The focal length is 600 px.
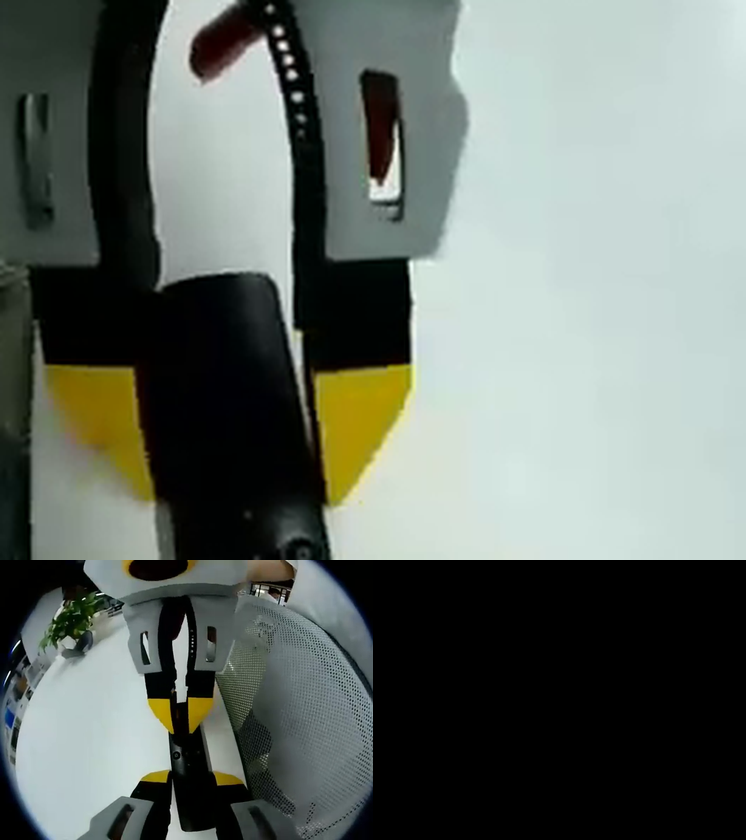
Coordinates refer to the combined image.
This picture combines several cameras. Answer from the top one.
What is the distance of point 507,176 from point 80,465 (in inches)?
7.55

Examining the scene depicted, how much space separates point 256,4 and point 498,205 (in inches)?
5.84

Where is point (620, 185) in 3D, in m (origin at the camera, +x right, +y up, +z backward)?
(0.111, 0.044, -0.250)

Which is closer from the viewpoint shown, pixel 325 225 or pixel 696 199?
pixel 325 225

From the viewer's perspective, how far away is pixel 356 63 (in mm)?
98

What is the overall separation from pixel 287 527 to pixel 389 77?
0.106 metres

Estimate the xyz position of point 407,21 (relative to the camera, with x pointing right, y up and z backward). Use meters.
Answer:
(0.007, 0.044, -0.095)

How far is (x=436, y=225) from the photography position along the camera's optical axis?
0.377ft

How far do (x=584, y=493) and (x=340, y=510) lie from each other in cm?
7.4

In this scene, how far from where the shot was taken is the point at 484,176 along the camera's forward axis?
0.239 meters

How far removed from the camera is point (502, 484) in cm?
16.3

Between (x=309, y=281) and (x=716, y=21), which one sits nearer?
(x=309, y=281)

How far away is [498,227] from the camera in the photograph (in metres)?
0.223

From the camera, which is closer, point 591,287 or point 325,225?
point 325,225

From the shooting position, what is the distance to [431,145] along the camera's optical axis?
107mm

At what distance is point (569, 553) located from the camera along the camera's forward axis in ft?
0.502

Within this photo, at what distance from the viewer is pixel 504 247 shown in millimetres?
217
